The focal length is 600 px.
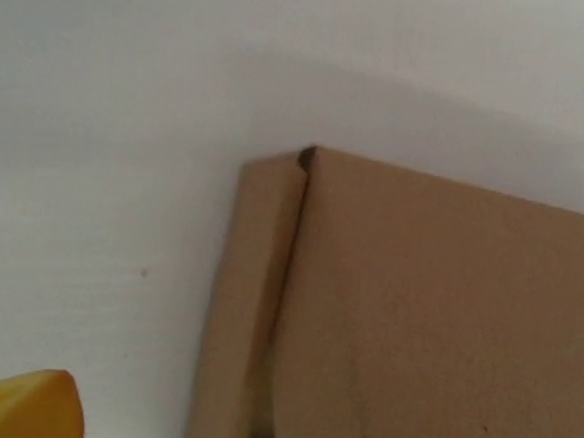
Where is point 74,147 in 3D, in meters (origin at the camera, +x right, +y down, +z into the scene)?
(-0.057, -0.019, 0.164)

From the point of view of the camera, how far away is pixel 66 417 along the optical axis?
0.098m

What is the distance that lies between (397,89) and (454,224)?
0.175 ft

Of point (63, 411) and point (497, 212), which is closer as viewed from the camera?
point (63, 411)

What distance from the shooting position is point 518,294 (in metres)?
0.161

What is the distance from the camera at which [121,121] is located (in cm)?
16.7

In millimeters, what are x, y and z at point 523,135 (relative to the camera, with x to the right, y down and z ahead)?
(87, -31, 216)

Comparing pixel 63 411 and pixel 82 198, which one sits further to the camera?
pixel 82 198

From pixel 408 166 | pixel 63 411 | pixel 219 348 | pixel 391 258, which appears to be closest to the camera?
pixel 63 411

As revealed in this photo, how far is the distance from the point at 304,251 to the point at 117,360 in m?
0.064

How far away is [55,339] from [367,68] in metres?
0.121

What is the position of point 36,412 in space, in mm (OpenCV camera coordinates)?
(-35, 27, 89)

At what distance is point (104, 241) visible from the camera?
6.69 inches

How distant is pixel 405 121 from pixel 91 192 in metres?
0.100

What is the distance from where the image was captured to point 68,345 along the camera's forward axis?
0.170m

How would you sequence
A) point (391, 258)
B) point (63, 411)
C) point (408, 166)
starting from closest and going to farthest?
point (63, 411), point (391, 258), point (408, 166)

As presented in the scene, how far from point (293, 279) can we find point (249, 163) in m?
0.045

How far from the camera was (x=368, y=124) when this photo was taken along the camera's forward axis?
0.193 m

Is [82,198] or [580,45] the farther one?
[580,45]

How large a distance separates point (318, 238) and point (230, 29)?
0.069m

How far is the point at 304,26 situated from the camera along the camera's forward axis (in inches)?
7.17

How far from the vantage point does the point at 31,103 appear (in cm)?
15.9

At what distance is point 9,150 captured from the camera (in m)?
0.159
